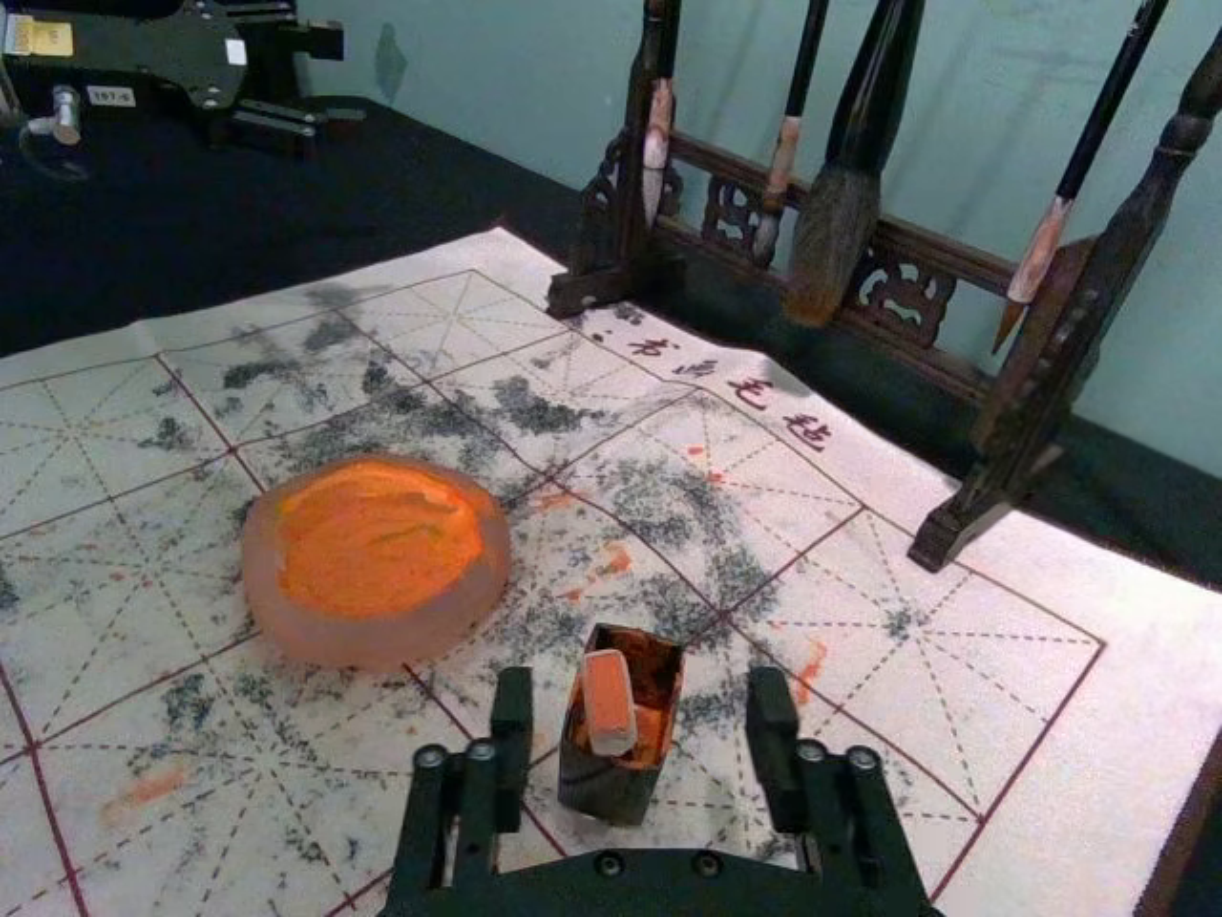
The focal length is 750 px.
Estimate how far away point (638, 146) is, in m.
0.40
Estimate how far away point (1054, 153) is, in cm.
37.1
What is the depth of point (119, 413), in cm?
34.2
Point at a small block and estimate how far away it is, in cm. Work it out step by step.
Position in the image: (604, 669)
Endpoints: (600, 652), (617, 756)
Apparent span = √((617 − 600)² + (756 − 652)²) = 105 px
Physical span ≈ 2.4 cm
Distance = focal length × physical span / apparent span = 750 × 2.4 / 105 = 17.1 cm
